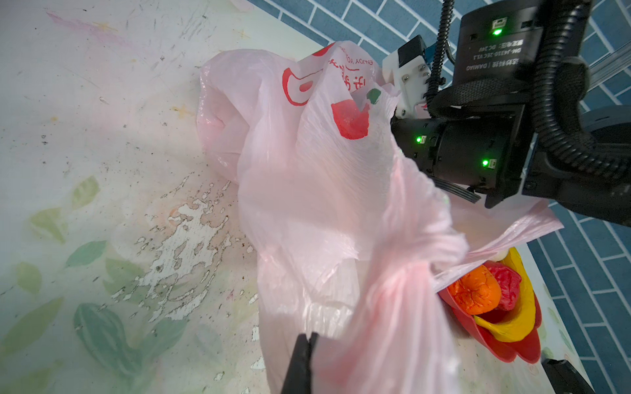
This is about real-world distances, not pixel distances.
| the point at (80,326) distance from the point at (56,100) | 21 cm |
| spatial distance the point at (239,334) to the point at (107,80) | 30 cm |
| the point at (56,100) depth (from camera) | 22 cm |
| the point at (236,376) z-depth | 19 cm |
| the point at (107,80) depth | 25 cm |
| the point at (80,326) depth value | 16 cm |
